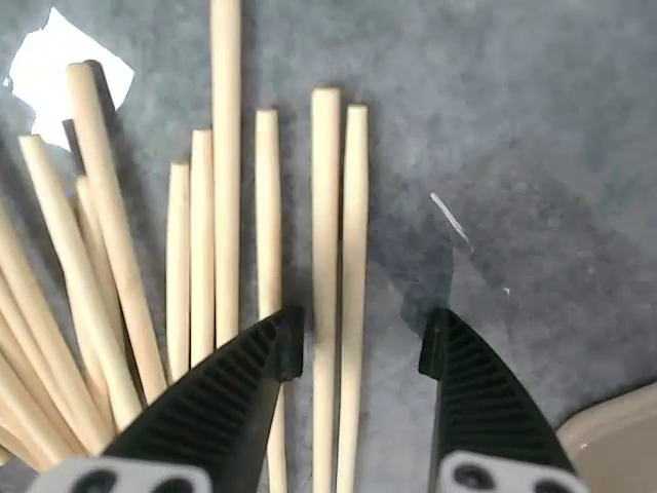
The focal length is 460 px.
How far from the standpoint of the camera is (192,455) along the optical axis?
0.080 meters

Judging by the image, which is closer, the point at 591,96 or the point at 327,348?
the point at 591,96

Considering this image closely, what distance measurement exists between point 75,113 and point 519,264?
0.107 metres

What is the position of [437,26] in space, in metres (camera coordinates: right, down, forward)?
(0.020, -0.044, 0.093)

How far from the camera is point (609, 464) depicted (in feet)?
0.406

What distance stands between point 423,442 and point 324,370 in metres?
0.043

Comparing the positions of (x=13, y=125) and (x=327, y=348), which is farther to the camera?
(x=327, y=348)

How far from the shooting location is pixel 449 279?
0.388ft

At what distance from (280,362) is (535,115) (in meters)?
0.080

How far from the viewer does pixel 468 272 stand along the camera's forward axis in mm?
117

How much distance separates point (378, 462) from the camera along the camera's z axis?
147 millimetres

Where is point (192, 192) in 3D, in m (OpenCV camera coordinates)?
(-0.034, -0.013, 0.107)

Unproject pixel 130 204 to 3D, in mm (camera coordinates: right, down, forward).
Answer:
(-49, -10, 110)

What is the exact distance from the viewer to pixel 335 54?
3.76 inches

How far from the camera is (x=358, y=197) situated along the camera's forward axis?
0.106 meters

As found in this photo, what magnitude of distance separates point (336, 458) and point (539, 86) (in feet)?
0.391

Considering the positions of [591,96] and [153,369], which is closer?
[591,96]

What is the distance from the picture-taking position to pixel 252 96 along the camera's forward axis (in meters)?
0.099

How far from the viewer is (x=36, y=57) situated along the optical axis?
96 millimetres

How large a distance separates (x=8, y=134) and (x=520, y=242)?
121 mm

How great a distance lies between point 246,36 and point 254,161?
0.026 m
